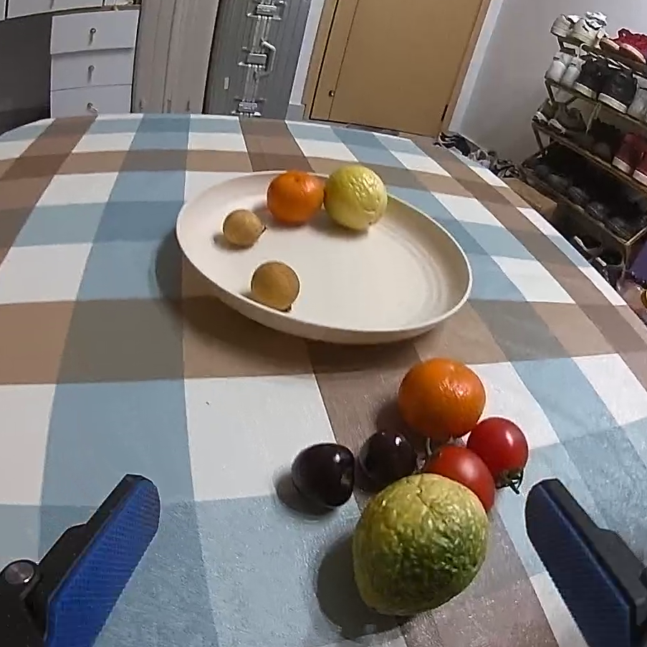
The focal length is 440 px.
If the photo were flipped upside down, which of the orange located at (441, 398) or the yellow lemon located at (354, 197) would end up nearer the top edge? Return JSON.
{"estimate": "the orange"}
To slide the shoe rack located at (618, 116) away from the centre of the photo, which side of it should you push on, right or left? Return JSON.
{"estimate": "left"}
